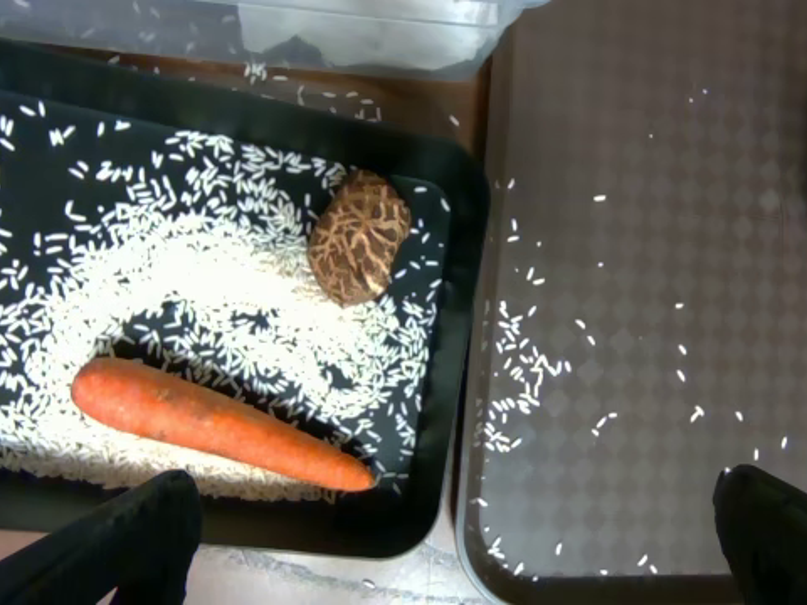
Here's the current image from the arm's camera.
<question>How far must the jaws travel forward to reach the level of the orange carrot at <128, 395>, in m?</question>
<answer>~0.116 m</answer>
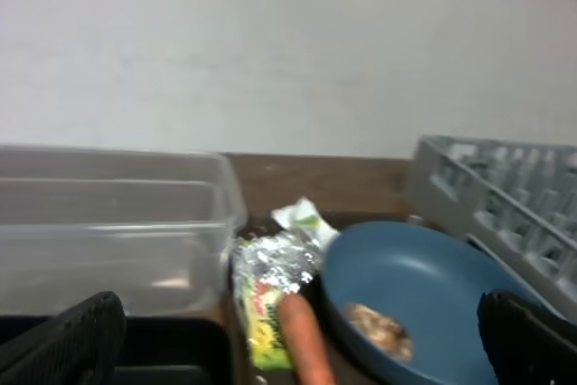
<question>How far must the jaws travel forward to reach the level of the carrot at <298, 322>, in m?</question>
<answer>~0.149 m</answer>
